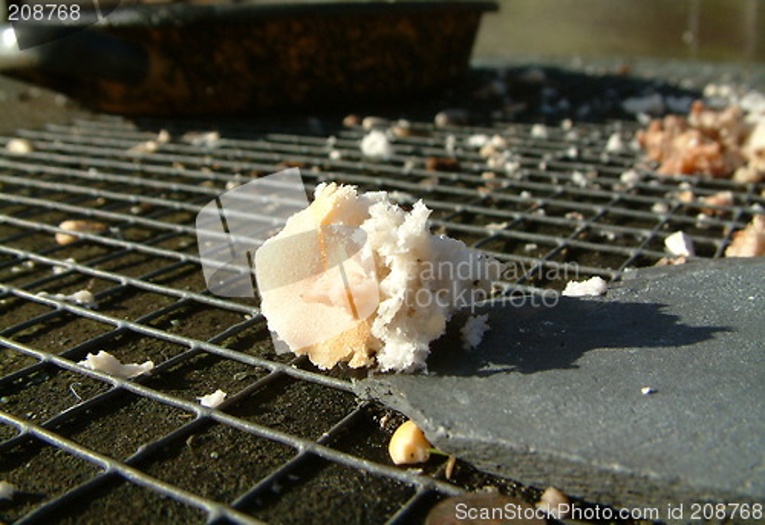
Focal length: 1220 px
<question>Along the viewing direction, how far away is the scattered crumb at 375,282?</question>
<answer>22.6 cm</answer>
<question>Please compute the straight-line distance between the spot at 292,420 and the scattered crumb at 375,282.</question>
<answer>3.2 cm</answer>
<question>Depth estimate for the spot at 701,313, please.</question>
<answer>24.1 cm</answer>
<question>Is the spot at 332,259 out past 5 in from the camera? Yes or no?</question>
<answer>yes</answer>
